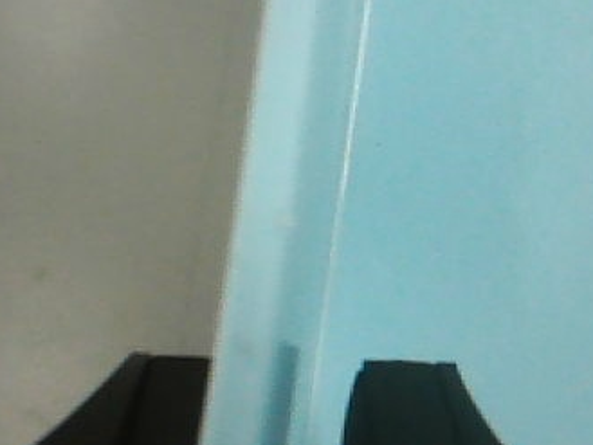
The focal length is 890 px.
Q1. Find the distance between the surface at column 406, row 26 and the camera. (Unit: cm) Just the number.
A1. 24.1

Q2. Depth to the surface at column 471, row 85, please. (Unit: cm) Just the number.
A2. 23.5

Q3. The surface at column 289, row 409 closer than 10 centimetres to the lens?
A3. No

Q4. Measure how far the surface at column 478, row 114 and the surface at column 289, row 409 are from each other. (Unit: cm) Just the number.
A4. 9.3

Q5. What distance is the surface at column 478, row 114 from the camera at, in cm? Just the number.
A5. 23.3

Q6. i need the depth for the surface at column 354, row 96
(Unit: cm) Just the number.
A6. 24.0

